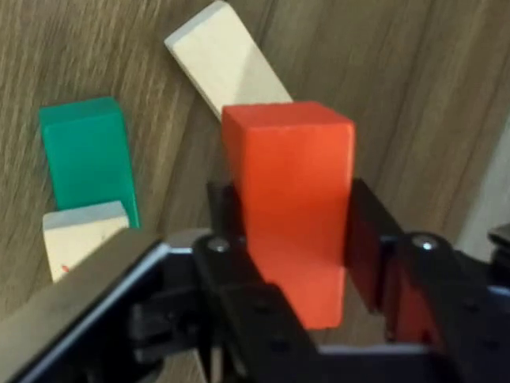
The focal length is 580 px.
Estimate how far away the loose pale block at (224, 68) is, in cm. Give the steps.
True size ≈ 3.0 cm
Edge pixels: (195, 88), (258, 47)
Size in the image = √((258 - 195)² + (88 - 47)²) = 75 px
Distance from the camera = focal length × true size / size in the image = 580 × 3.0 / 75 = 23.2 cm
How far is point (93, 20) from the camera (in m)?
0.223
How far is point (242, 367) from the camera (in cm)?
8.6
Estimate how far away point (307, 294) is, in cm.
16.3
